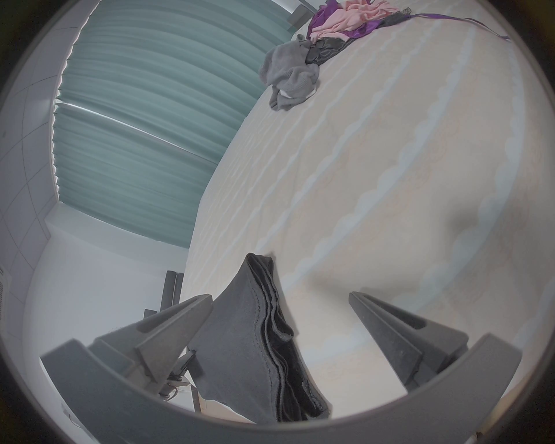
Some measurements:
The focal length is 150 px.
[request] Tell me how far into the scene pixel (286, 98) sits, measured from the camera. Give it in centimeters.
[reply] 28.1 centimeters.
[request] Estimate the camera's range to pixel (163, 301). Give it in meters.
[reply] 1.625 meters.
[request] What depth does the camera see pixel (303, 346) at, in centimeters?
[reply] 11.2 centimeters.
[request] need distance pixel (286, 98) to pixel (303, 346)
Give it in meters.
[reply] 0.428 meters.
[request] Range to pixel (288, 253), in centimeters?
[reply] 16.9 centimeters.
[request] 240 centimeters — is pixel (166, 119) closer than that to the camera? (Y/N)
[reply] Y.
